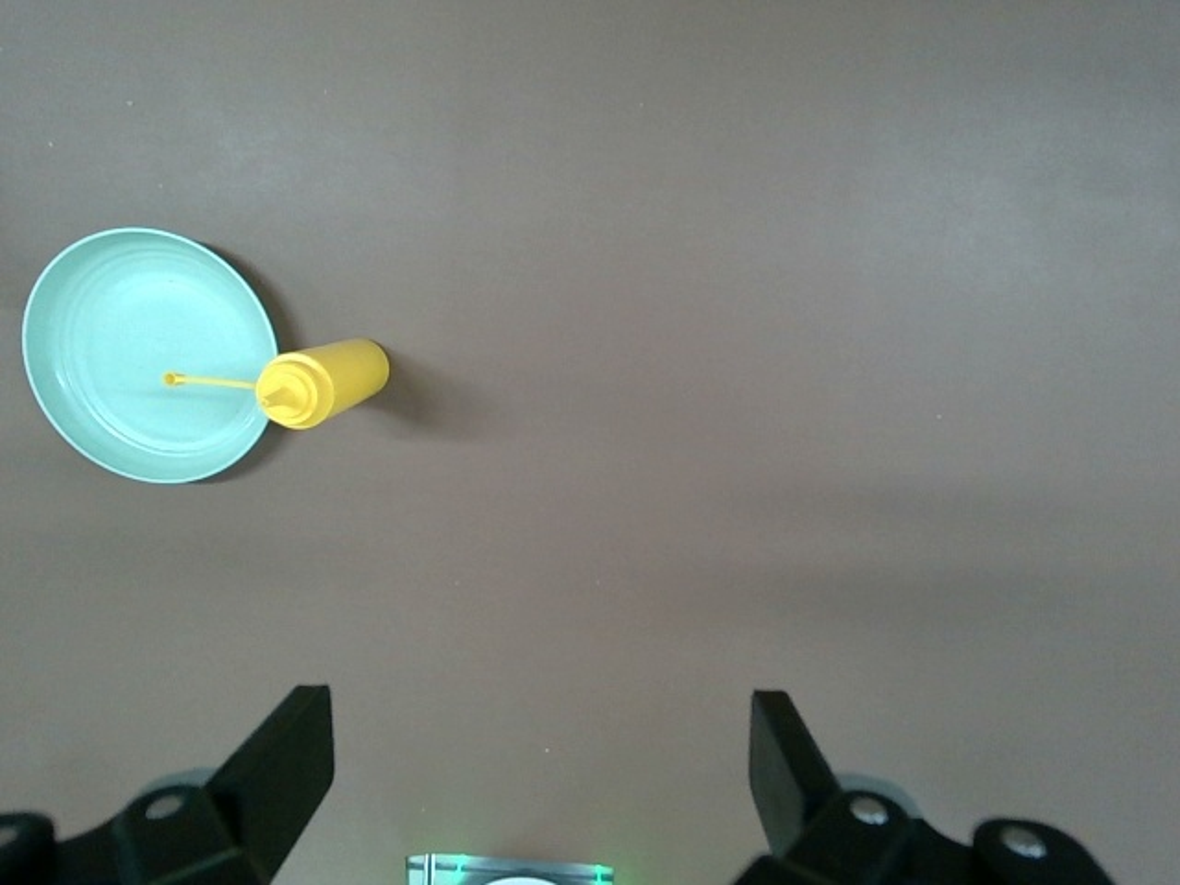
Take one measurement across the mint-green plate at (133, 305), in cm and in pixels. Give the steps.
Physical size ≈ 19.5 cm
Opposite edges: (131, 475), (164, 232)
Apparent size = √((164 - 131)² + (475 - 232)²) = 245 px
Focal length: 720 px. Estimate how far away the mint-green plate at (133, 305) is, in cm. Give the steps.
Distance from the camera = focal length · physical size / apparent size = 720 · 19.5 / 245 = 57.3 cm
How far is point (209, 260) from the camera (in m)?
0.541
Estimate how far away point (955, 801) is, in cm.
65.8
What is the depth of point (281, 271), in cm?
55.9
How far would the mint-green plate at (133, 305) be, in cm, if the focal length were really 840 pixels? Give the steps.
Distance from the camera = focal length · physical size / apparent size = 840 · 19.5 / 245 = 66.9 cm
